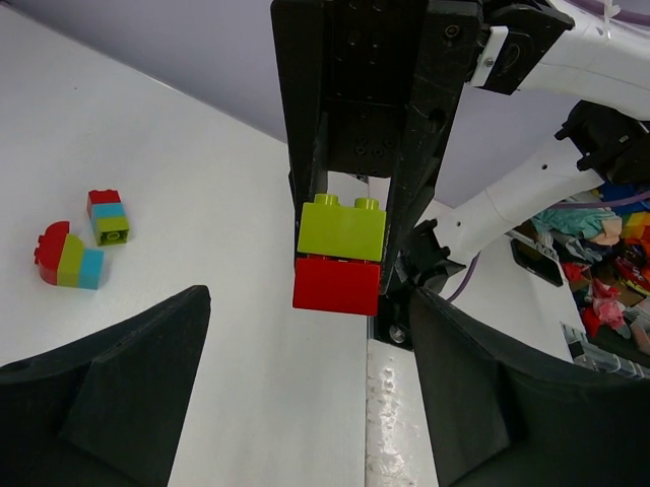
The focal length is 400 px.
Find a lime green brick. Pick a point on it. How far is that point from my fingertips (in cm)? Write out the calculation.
Where the fingertips would meet: pixel (306, 294), depth ≈ 14.9 cm
Lime green brick: pixel (335, 230), depth ≈ 14.6 cm
Ahead = object depth − fingertip depth = 14.6 − 14.9 = -0.3 cm
Right of the fingertips ≈ 1.1 cm
Down from the fingertips ≈ -2.4 cm
Straight-line distance = √(ahead² + right² + down²) = √((-0.3)² + 1.1² + (-2.4)²) = 2.7 cm
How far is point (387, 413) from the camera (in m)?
0.525
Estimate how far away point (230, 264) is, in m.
0.531
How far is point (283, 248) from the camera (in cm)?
59.5
